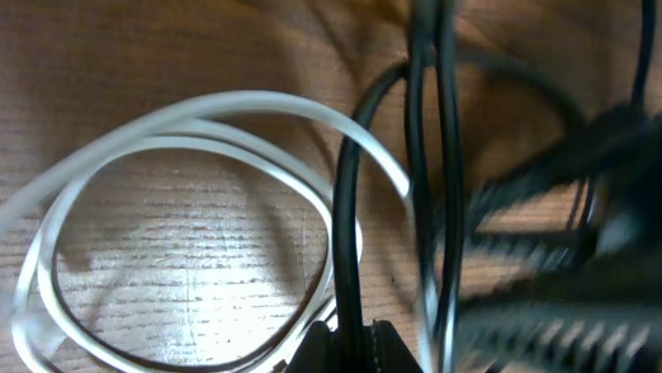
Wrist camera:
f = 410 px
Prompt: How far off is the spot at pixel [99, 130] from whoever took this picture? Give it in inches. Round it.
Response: around 4in

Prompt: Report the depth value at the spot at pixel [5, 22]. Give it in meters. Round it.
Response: around 0.10m

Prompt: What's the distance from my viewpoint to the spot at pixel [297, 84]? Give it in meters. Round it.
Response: around 0.12m

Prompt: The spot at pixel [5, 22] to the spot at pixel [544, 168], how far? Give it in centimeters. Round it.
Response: around 15cm

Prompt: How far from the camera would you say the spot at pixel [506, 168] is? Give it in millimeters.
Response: around 161mm

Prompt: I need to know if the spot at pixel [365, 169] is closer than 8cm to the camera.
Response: no

